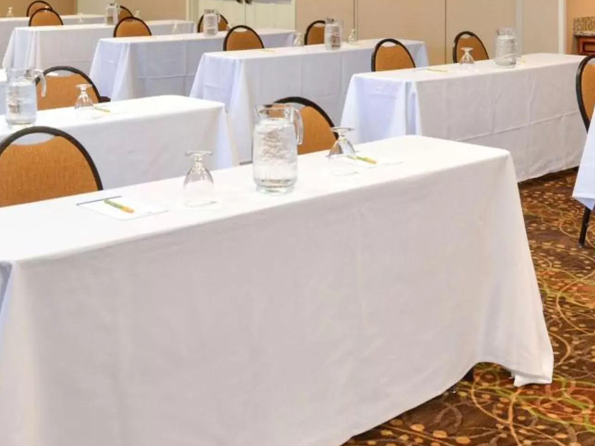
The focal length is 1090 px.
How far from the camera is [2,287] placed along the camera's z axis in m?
2.48

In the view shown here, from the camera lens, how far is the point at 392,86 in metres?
6.60

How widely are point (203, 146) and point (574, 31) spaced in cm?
528

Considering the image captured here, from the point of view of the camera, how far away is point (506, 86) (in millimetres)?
7171

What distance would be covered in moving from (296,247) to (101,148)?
6.69ft

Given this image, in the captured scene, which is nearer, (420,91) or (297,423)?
(297,423)

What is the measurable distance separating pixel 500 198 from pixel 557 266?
1.85 m

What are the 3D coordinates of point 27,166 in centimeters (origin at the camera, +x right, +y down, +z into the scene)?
(-89, -18, 355)

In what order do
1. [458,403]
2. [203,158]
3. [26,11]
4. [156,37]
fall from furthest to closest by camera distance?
[26,11] > [156,37] > [458,403] > [203,158]

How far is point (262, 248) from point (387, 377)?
77 cm

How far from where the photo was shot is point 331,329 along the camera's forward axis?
10.7ft

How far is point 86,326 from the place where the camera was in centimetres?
263

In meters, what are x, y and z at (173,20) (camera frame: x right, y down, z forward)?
(-1.50, -2.46, 13.08)

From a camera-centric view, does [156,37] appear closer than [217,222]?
No

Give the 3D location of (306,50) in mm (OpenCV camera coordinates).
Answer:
(64, -1311, 8259)

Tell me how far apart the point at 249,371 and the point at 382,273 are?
588mm

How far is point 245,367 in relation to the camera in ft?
9.91

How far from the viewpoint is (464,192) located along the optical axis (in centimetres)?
367

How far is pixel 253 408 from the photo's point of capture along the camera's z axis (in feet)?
10.1

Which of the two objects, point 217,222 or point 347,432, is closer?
point 217,222

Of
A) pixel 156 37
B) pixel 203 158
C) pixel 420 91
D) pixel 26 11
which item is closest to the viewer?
pixel 203 158

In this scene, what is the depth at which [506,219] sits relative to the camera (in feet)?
12.6

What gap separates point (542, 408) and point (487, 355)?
0.94ft
